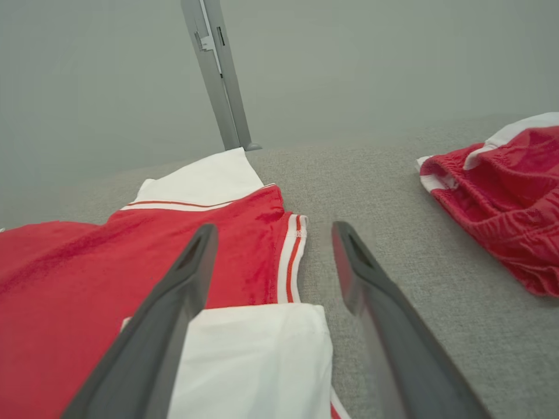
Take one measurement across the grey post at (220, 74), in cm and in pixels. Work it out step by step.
Real size ≈ 7.3 cm
Endpoints: (203, 79), (235, 70)
Size in the image = √((235 - 203)² + (79 - 70)²) = 33 px
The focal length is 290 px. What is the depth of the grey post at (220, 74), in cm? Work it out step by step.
Distance = focal length × real size / size in the image = 290 × 7.3 / 33 = 64.2 cm
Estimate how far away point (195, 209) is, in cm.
26.9
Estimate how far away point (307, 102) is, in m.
0.661
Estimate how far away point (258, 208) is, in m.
0.248
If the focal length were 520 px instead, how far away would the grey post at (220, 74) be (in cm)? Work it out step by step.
Distance = focal length × real size / size in the image = 520 × 7.3 / 33 = 115.0 cm
